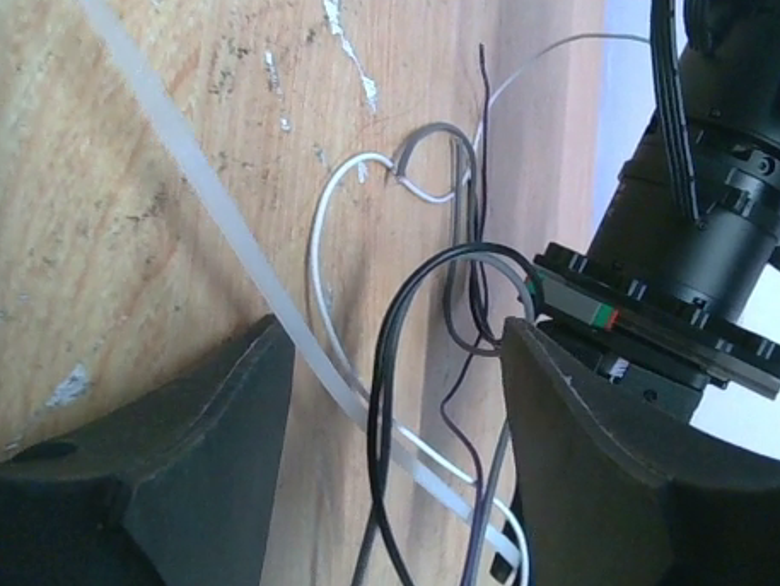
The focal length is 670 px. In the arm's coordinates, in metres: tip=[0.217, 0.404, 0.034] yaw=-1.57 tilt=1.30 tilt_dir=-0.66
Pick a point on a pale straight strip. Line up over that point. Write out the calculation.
Pale straight strip: at (171, 127)
Going straight down, the gripper lands at: (281, 326)
Offset right in the picture: about -0.039 m
Offset up in the picture: about 0.041 m
Picture right, in the arm's axes = (cos(yaw), sin(yaw)) = (cos(-1.57), sin(-1.57)) = (0.001, -1.000)
Picture up, in the arm's axes = (-sin(yaw), cos(yaw)) = (1.000, 0.001)
Move = offset right * picture right + offset up * picture up = -0.039 * (0.001, -1.000) + 0.041 * (1.000, 0.001) = (0.041, 0.039) m
New position = tip + move = (0.217, 0.404) + (0.041, 0.039) = (0.258, 0.443) m
Distance to move = sqrt(0.041^2 + 0.039^2) = 0.057 m
Lined up to begin with (within 0.02 m)? 0.057 >= 0.02, so no
